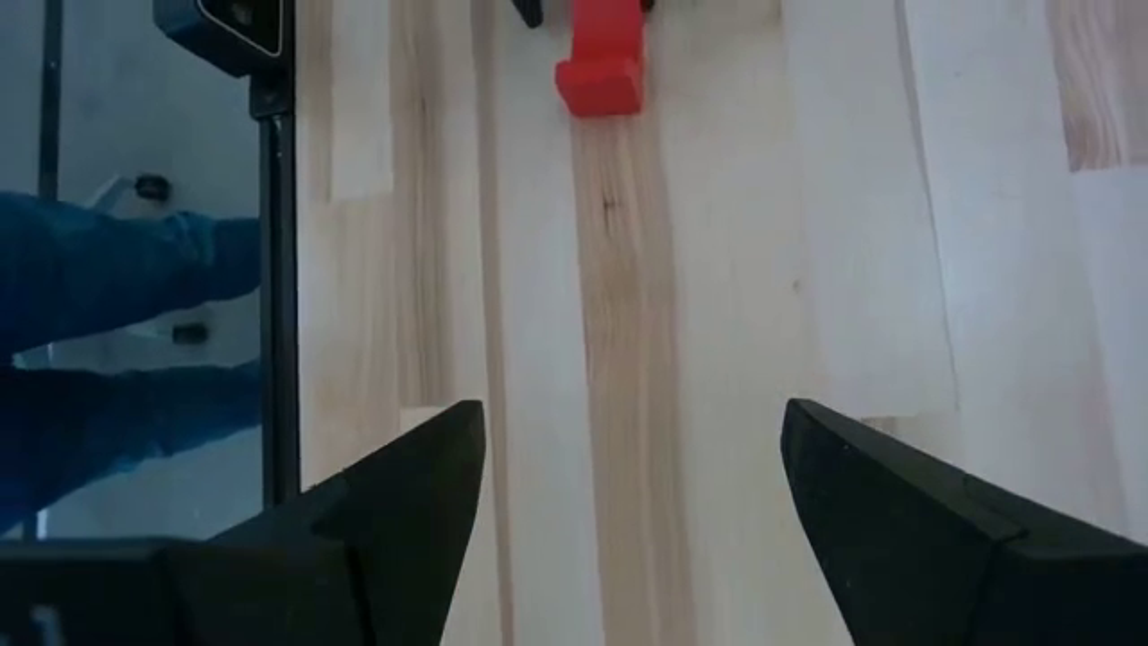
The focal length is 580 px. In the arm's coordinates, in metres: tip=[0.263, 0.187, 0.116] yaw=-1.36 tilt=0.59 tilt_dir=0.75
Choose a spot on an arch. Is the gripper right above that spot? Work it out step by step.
Arch: pixel (603, 63)
Going straight down, the gripper lands at: (712, 420)
Gap right in the picture ≈ -0.033 m
Gap up in the picture ≈ 0.133 m
Picture right, in the arm's axes = (cos(yaw), sin(yaw)) = (cos(-1.36), sin(-1.36)) = (0.209, -0.978)
Picture up, in the arm's axes = (-sin(yaw), cos(yaw)) = (0.978, 0.209)
Move = gap right × picture right + gap up × picture up = -0.033 × (0.209, -0.978) + 0.133 × (0.978, 0.209) = (0.123, 0.060) m
Target = tip + move = (0.263, 0.187) + (0.123, 0.060) = (0.386, 0.247) m
Distance to move = √(0.123² + 0.060²) = 0.137 m
Lined up (within 0.02 m)? 0.137 ≥ 0.02, so no
